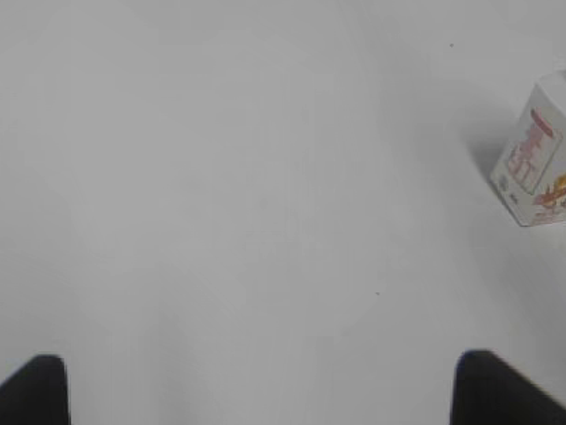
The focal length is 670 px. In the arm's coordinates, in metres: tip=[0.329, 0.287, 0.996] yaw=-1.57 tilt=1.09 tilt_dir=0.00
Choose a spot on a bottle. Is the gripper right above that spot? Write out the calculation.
Bottle: pixel (563, 141)
Spot straight below the gripper: below the picture
Offset right in the picture ~ 0.195 m
Offset up in the picture ~ 0.257 m
Picture right, in the arm's axes = (cos(yaw), sin(yaw)) = (cos(-1.57), sin(-1.57)) = (0.001, -1.000)
Picture up, in the arm's axes = (-sin(yaw), cos(yaw)) = (1.000, 0.001)
Move = offset right * picture right + offset up * picture up = 0.195 * (0.001, -1.000) + 0.257 * (1.000, 0.001) = (0.257, -0.195) m
Goal = tip + move = (0.329, 0.287) + (0.257, -0.195) = (0.586, 0.092) m
Distance to move = sqrt(0.257**2 + (-0.195)**2) = 0.323 m
Lined up (within 0.02 m)? 0.323 >= 0.02, so no
